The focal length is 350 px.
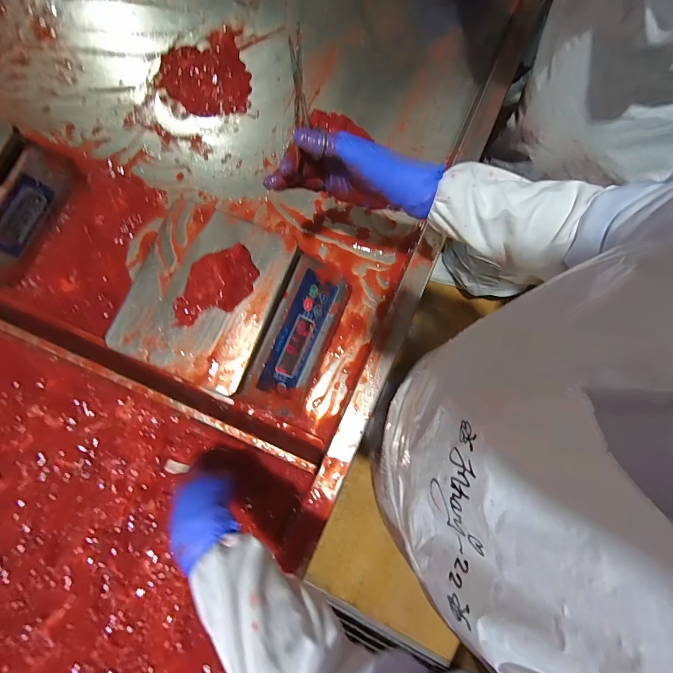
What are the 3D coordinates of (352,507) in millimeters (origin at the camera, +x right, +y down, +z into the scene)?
(55, 599, 1241)

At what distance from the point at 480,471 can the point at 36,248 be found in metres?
0.737

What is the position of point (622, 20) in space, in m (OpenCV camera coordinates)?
(0.341, -0.376, 0.422)

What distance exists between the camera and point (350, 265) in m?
0.595

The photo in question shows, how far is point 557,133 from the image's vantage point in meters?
0.556

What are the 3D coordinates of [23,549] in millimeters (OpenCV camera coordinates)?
(-454, 309, 514)

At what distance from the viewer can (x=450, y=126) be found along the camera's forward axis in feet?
2.056

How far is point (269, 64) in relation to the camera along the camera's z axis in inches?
26.09

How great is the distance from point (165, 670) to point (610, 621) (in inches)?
23.55

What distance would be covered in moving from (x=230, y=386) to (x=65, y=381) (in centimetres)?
30.7

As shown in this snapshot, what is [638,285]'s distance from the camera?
0.516 feet

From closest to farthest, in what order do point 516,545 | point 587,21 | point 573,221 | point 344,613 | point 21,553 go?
point 516,545, point 573,221, point 587,21, point 21,553, point 344,613

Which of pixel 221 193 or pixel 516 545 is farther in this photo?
pixel 221 193

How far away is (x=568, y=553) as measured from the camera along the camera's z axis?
123 mm

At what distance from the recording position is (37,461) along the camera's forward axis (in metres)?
0.538

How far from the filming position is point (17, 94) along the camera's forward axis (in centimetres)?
65.7

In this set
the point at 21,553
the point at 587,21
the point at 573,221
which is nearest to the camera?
the point at 573,221

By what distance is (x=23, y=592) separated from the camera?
0.497 m

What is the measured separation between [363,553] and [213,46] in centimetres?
142.2

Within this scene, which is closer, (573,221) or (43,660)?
(573,221)

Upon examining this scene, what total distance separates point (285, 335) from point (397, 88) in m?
0.482

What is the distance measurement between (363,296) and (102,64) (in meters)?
0.676

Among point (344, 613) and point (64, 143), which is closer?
point (64, 143)
